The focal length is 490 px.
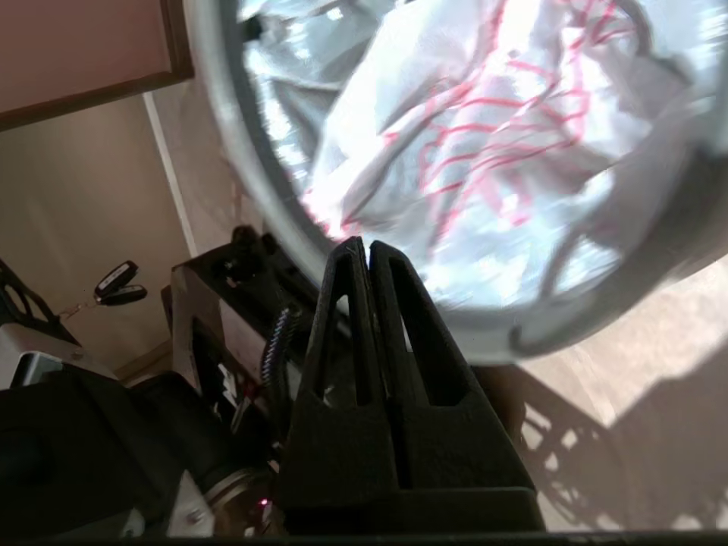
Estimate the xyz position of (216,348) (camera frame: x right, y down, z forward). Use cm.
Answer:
(-18.4, 9.2, 58.4)

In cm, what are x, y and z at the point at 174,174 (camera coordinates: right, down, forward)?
(-45.7, -23.8, 112.3)

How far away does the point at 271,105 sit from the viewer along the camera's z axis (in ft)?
0.949

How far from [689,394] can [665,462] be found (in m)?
0.099

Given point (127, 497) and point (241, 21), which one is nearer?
point (241, 21)

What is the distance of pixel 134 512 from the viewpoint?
0.382 metres

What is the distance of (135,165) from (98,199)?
120 mm

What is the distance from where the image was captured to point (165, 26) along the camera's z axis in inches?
30.13

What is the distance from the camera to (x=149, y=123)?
1.082 metres

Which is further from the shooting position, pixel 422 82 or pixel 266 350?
pixel 266 350

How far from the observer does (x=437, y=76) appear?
272mm

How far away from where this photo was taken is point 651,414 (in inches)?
19.77

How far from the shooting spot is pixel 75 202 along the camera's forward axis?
107.3 cm

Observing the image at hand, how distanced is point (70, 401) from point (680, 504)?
632 mm

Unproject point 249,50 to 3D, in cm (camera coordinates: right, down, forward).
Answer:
(-6.7, -12.9, 27.4)

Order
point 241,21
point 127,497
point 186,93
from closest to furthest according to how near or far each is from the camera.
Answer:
point 241,21
point 127,497
point 186,93

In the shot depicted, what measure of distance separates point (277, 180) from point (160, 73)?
65.5 cm

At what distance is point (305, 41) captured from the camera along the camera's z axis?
10.75 inches

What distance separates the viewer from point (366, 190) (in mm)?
280

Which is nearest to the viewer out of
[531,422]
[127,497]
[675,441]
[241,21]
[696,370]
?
[241,21]

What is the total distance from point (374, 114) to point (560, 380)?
0.417 meters

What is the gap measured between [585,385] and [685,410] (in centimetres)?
9.4

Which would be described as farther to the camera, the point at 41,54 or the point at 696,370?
the point at 41,54
